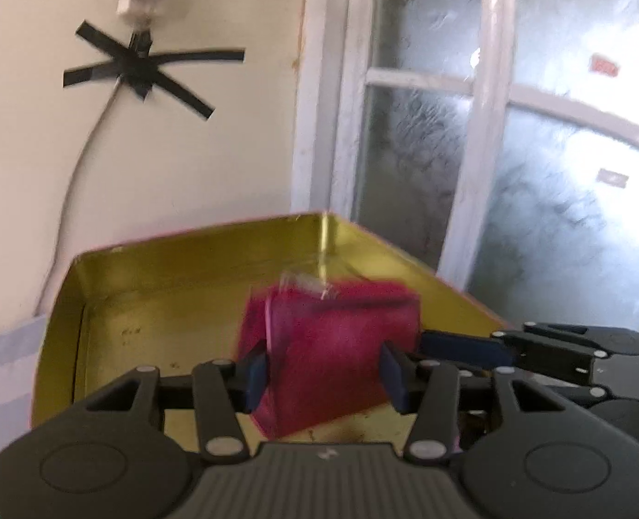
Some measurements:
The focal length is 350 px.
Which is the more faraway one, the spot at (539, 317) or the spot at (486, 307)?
The spot at (486, 307) is further.
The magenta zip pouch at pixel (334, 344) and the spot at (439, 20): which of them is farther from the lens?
The farther one is the spot at (439, 20).
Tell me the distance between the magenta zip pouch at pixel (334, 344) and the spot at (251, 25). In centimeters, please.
It's about 38.9 cm.
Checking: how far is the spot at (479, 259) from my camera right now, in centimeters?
About 36.5 cm.
